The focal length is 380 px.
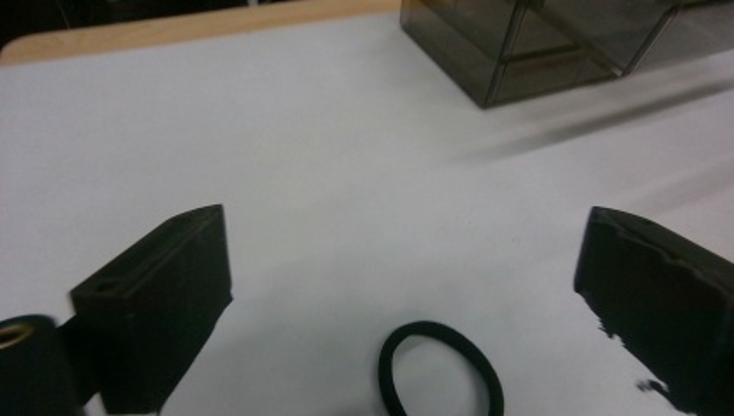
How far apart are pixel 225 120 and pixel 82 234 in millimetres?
105

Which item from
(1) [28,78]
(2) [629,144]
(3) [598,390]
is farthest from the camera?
(1) [28,78]

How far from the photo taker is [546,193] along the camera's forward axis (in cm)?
21.4

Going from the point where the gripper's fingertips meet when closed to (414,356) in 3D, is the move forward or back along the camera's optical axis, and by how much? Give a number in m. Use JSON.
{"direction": "forward", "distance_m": 0.039}

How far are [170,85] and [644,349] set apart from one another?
0.980 ft

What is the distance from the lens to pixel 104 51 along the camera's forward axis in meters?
0.325

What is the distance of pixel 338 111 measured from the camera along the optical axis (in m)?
0.255

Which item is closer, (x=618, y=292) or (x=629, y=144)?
(x=618, y=292)

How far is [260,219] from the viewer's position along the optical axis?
195mm

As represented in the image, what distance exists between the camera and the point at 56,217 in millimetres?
191

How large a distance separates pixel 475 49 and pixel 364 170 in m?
0.114

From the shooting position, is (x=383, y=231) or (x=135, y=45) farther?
(x=135, y=45)

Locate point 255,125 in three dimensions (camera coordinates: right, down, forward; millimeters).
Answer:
(-72, -53, 242)

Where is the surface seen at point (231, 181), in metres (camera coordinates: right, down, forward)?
(-0.077, -0.015, 0.211)

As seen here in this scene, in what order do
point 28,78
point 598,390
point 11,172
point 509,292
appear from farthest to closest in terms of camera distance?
point 28,78 > point 11,172 > point 509,292 > point 598,390

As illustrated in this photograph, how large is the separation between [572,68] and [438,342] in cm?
22.2

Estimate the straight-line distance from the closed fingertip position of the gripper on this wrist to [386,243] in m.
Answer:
0.075

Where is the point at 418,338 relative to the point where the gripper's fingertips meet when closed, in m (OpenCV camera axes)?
(0.012, 0.047, 0.044)

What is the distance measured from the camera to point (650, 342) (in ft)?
0.239

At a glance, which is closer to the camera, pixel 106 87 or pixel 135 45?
pixel 106 87

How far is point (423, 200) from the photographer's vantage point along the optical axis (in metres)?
0.207

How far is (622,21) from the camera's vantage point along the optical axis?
0.538 feet

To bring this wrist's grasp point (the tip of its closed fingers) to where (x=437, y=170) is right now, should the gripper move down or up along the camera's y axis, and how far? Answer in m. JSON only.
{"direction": "up", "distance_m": 0.030}

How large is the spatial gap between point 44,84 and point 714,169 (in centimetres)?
45.1

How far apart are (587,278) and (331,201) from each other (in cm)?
13.7

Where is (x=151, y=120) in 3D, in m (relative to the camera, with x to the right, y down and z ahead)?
(-0.140, -0.057, 0.243)

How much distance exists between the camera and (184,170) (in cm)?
21.5
